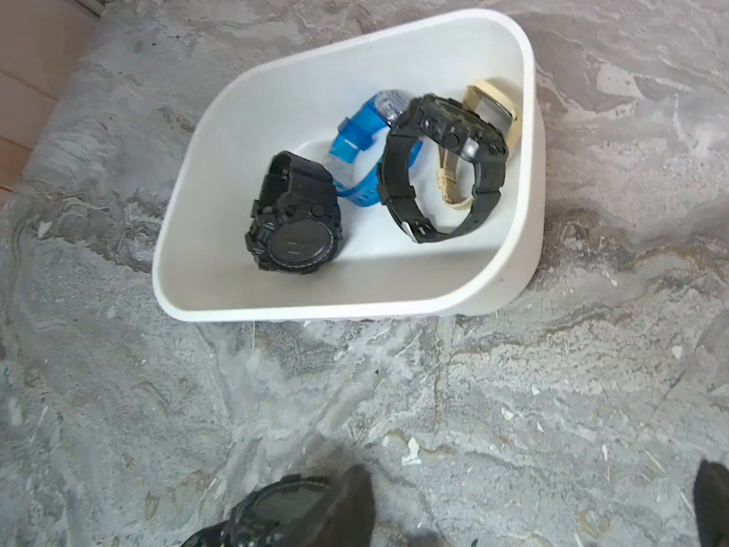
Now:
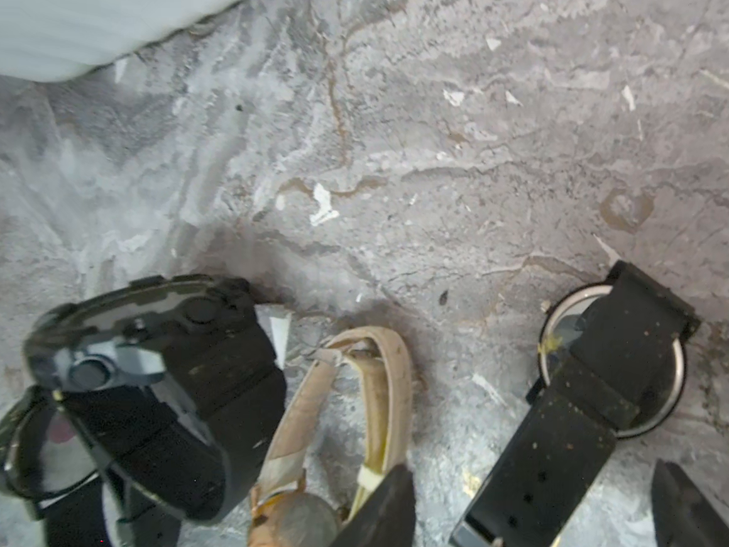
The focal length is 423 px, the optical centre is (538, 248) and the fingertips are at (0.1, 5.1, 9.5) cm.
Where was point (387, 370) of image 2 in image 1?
out of view
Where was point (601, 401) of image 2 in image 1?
out of view
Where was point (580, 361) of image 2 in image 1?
out of view
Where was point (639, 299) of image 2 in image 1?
out of view
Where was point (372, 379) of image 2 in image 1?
out of view
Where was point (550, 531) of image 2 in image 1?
out of view
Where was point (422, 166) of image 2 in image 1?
[479, 450]
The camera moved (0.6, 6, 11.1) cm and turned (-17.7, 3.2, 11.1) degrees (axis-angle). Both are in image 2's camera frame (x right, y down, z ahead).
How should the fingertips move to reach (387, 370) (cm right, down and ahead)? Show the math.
Match in image 1: out of view, so can't triangulate
Depth ≈ 13.0 cm
Right of the camera ≈ -4.6 cm
Down from the camera ≈ 3.5 cm
Offset = (right, down, depth) - fingertips = (-4.6, 3.5, 13.0) - (0.1, 5.1, 9.5) = (-4.7, -1.6, 3.5) cm
If I closed now, would that point be between the fingertips? no
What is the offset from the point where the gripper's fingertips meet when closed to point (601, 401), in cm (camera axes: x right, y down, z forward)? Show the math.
Match in image 1: out of view, so can't triangulate
Depth ≈ 10.9 cm
Right of the camera ≈ 1.6 cm
Down from the camera ≈ 3.7 cm
Offset = (right, down, depth) - fingertips = (1.6, 3.7, 10.9) - (0.1, 5.1, 9.5) = (1.5, -1.4, 1.4) cm
If I closed now, would that point be between the fingertips? no
